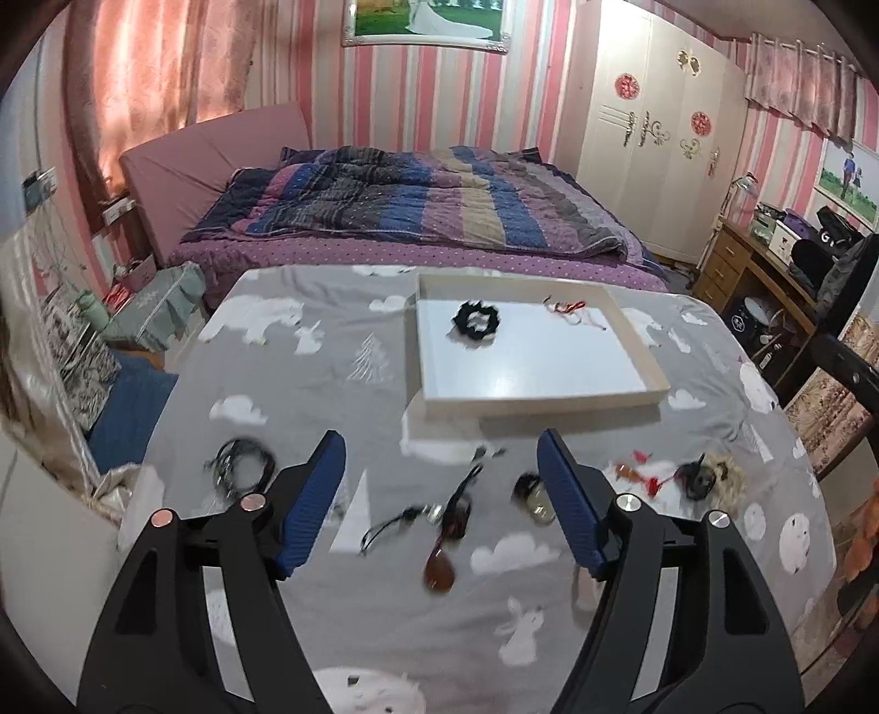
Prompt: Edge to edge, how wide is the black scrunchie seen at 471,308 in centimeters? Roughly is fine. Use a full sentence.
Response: Side to side, the width of the black scrunchie seen at 471,308 is about 6cm.

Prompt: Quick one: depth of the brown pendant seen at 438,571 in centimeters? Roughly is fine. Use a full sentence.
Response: The brown pendant seen at 438,571 appears at a camera distance of 24cm.

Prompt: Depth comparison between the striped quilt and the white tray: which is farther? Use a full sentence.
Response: Depth comparison of the striped quilt and the white tray: the farther is the striped quilt.

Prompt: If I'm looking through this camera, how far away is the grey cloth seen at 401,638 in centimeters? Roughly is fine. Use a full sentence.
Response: From the lens, the grey cloth seen at 401,638 is about 20cm away.

